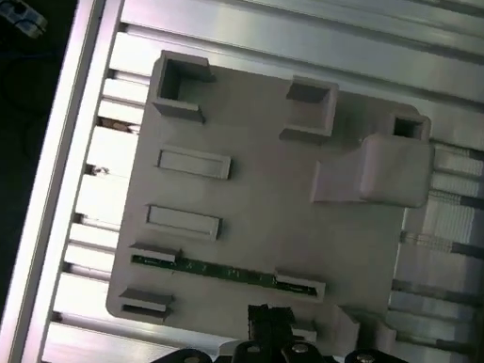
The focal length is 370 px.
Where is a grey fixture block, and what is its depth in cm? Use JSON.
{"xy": [173, 158], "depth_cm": 28.3}
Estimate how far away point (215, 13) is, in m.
0.305
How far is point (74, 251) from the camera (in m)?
0.295
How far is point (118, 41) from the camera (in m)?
0.301
